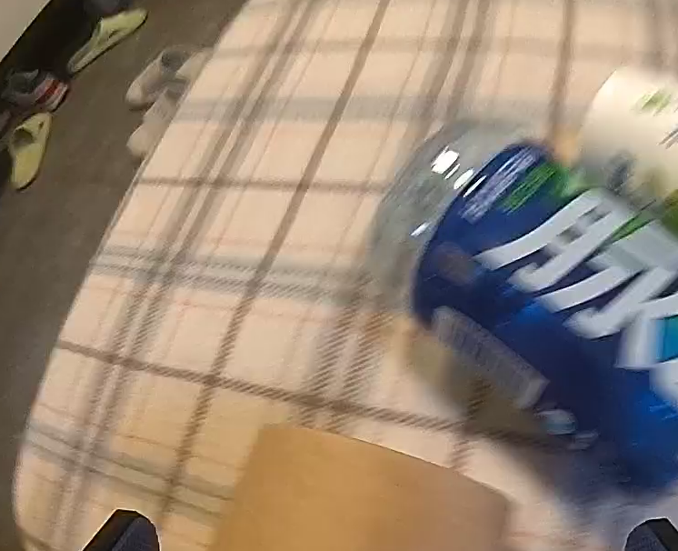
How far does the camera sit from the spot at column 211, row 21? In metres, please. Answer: around 1.279 m
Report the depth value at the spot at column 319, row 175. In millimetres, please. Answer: around 244 mm
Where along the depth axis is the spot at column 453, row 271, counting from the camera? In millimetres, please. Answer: around 137 mm
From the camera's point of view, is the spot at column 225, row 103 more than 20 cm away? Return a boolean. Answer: true
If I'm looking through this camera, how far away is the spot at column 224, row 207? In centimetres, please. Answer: around 25.3 cm
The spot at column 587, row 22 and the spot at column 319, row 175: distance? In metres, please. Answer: around 0.155 m
